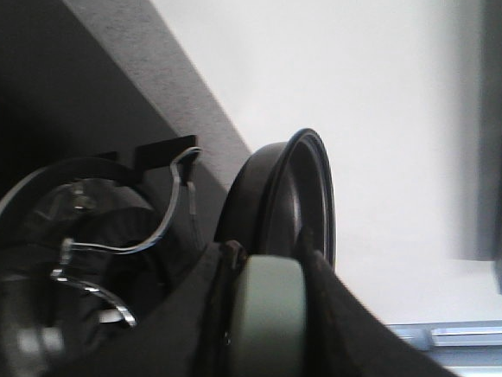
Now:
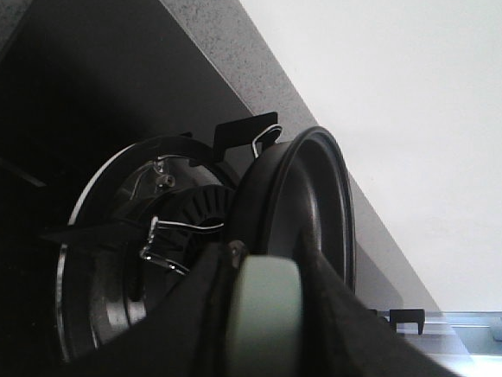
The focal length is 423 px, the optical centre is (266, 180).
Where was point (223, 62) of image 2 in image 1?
[149, 83]
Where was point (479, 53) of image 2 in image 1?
[389, 85]
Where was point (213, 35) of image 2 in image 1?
[140, 56]
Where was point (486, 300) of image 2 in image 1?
[405, 311]
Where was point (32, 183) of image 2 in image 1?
out of view
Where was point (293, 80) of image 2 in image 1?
[221, 102]
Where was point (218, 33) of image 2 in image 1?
[144, 54]
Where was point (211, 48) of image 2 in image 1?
[136, 69]
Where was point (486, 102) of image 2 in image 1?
[396, 129]
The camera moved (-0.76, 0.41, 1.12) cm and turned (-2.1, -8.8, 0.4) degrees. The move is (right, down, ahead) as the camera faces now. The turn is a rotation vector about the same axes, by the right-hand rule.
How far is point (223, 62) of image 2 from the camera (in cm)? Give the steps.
Same point in image 1: (149, 83)
Lens distortion: small
Without the rotation = (149, 83) rotated by (2.1, 8.8, -0.4) degrees = (215, 70)
Disparity in x = 215 − 223 = -8 px, too small to triangulate
Estimated depth ≈ 37.2 cm
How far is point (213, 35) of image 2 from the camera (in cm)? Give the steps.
Same point in image 1: (140, 56)
Lens distortion: small
Without the rotation = (140, 56) rotated by (2.1, 8.8, -0.4) degrees = (206, 44)
Disparity in y = 44 − 35 = 9 px, too small to triangulate
Estimated depth ≈ 36.6 cm
